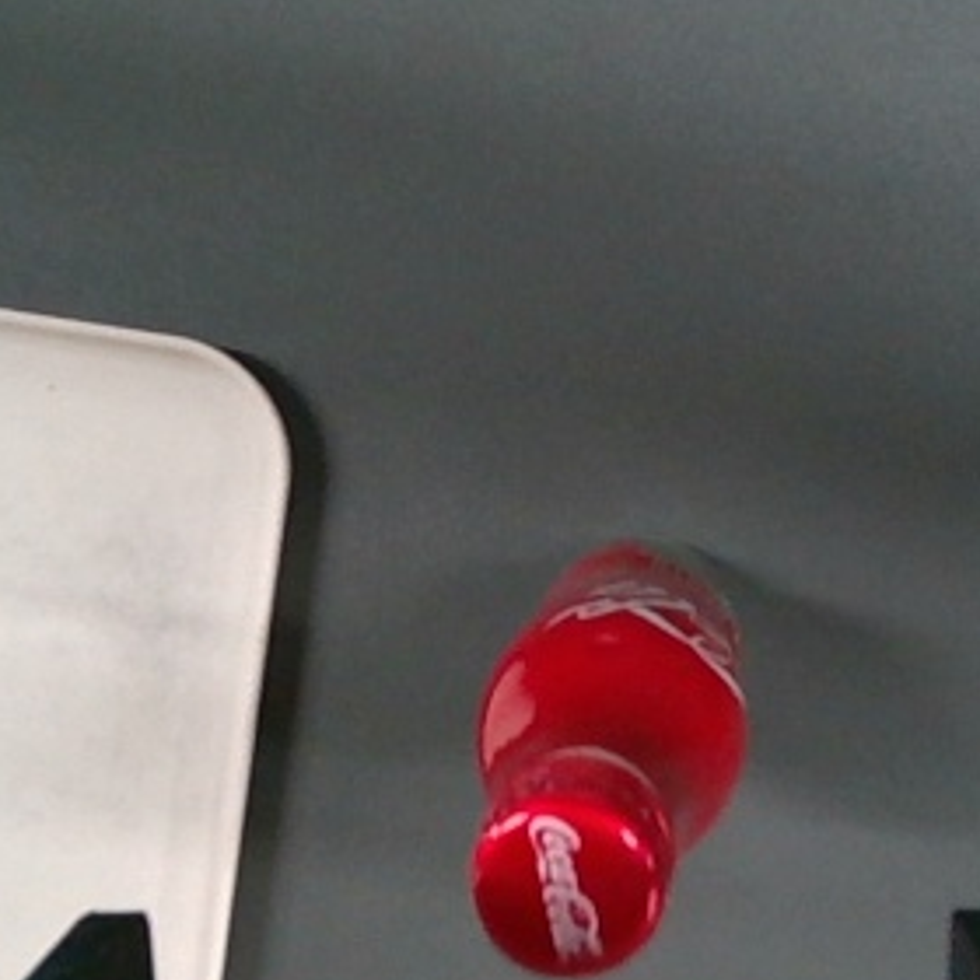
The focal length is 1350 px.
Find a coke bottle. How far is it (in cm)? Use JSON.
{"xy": [617, 701], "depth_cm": 22.7}
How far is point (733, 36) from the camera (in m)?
0.35
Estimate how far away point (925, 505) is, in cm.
35.9
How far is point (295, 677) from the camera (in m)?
0.37
